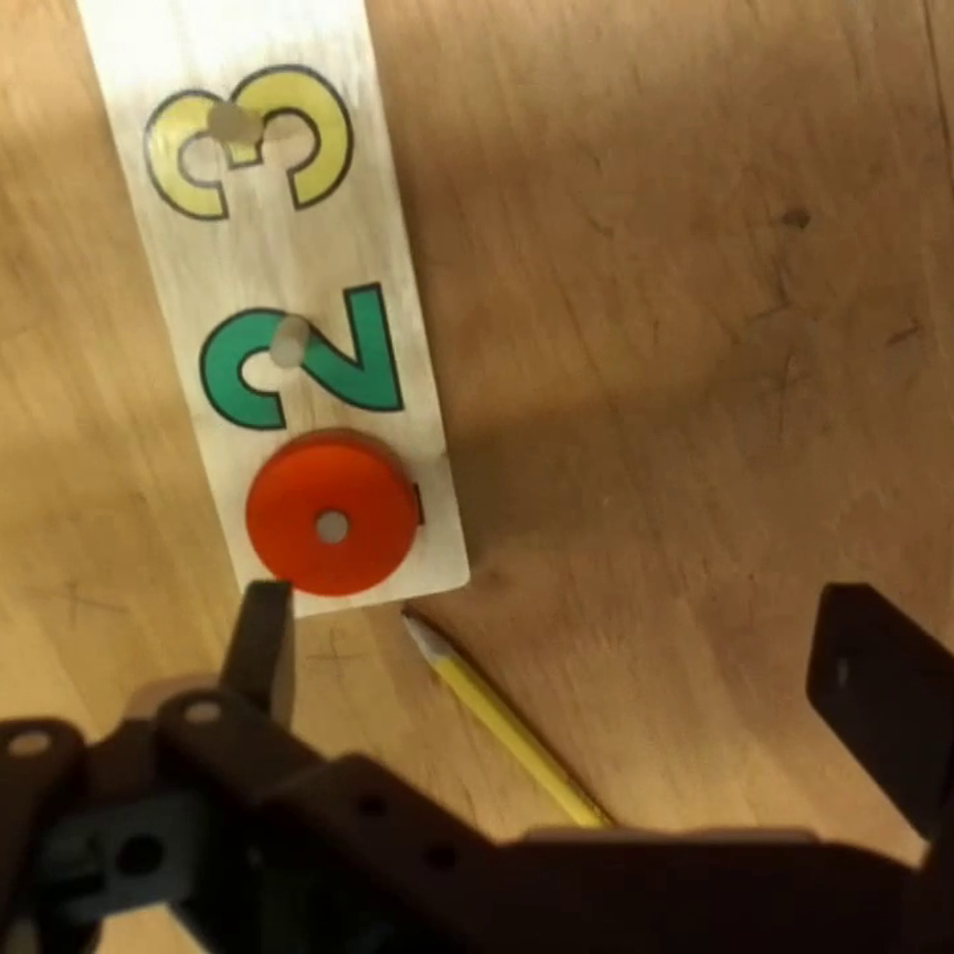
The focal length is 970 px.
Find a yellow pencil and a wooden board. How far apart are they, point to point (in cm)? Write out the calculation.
Yellow pencil: at (509, 733), depth ~ 24.4 cm
Wooden board: at (263, 252), depth ~ 19.9 cm
Gap across the image ~ 12.4 cm
Depth gap = 24.4 - 19.9 = 4.5 cm
Distance = sqrt(gap across the image**2 + depth gap**2) = sqrt(12.4**2 + 4.5**2) = 13.2 cm
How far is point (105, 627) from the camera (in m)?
0.240
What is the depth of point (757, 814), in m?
0.259
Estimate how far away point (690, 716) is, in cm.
24.9
